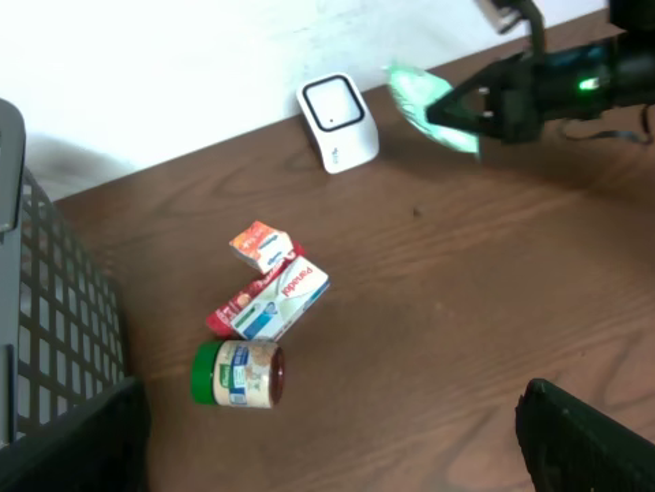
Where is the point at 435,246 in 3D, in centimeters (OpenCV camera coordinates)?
(14.3, 0.1, 58.3)

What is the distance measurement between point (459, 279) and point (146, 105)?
0.495 meters

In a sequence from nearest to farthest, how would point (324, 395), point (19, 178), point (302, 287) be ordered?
point (19, 178), point (324, 395), point (302, 287)

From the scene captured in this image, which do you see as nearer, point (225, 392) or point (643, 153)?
point (225, 392)

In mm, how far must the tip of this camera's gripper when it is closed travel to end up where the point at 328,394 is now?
418

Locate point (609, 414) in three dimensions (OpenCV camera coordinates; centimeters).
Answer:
(29.3, 17.5, 45.4)

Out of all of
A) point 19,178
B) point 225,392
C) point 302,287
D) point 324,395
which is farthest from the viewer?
point 302,287

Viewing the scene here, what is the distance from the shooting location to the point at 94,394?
0.384 meters

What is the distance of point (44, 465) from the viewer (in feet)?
0.211

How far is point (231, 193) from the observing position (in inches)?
26.22

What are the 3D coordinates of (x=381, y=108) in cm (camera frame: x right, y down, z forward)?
(9.0, -22.9, 73.8)

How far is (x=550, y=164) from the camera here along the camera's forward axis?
64.1cm

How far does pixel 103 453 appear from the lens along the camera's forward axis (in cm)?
8.0

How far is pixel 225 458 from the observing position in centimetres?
46.6

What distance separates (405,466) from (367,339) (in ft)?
0.461

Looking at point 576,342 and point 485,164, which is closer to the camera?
point 576,342

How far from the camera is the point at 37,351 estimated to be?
0.986 ft

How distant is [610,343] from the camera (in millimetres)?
494

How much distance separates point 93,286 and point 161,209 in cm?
21.9

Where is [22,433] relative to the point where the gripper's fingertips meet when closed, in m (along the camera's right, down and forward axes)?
(-0.179, 0.076, 0.163)

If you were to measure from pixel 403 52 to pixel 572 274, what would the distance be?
443mm

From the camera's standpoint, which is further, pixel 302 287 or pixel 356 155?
pixel 356 155

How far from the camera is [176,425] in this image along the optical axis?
19.26 inches

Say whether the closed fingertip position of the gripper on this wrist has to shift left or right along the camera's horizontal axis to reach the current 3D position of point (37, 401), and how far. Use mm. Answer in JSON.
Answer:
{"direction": "left", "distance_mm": 190}

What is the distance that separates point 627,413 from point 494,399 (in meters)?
0.133

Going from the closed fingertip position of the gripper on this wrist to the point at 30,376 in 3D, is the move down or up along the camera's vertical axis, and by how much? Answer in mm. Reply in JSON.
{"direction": "down", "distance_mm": 51}

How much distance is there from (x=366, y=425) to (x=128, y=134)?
52.4cm
